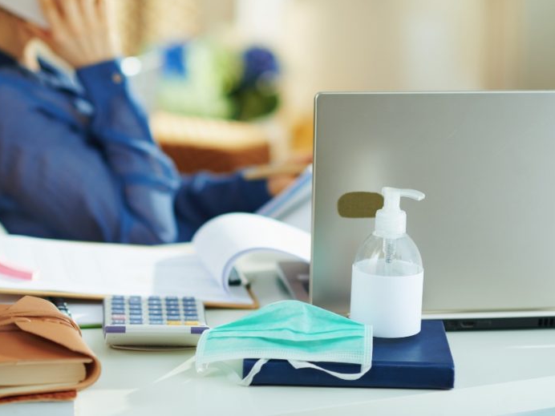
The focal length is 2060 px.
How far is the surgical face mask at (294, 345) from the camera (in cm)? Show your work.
Endpoints: (195, 347), (373, 339)
Physical size ≈ 17.5 cm
Size in pixels = √((373 - 195)² + (347 - 339)²) = 178 px
Distance from the camera = focal length · physical size / size in pixels = 2060 · 17.5 / 178 = 202.5 cm
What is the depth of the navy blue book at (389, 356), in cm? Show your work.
Endpoints: (254, 375), (454, 375)
Physical size ≈ 19.6 cm
Size in pixels = 454 - 254 = 200 px
Distance from the camera = focal length · physical size / size in pixels = 2060 · 19.6 / 200 = 201.9 cm
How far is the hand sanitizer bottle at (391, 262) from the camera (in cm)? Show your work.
Endpoints: (392, 187), (384, 338)
Physical size ≈ 15.3 cm
Size in pixels = √((392 - 384)² + (338 - 187)²) = 151 px
Distance from the camera = focal length · physical size / size in pixels = 2060 · 15.3 / 151 = 208.7 cm
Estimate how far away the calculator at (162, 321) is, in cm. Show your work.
Endpoints: (102, 326), (208, 326)
Physical size ≈ 10.9 cm
Size in pixels = 208 - 102 = 106 px
Distance from the camera = focal length · physical size / size in pixels = 2060 · 10.9 / 106 = 211.8 cm
